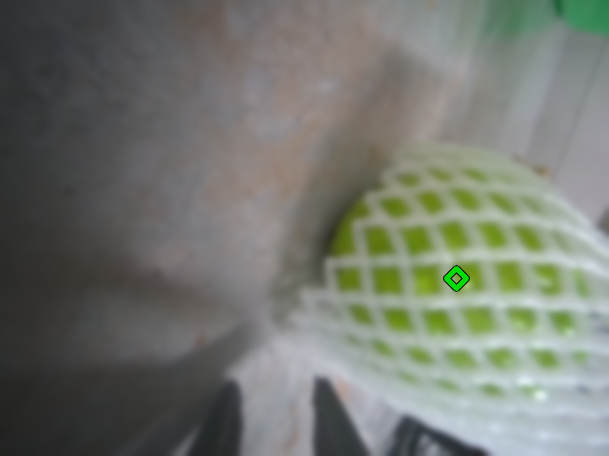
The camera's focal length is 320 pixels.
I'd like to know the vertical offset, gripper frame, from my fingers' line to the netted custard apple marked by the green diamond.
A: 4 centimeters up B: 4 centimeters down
A
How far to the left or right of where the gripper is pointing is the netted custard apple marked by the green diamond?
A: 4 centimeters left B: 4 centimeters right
B
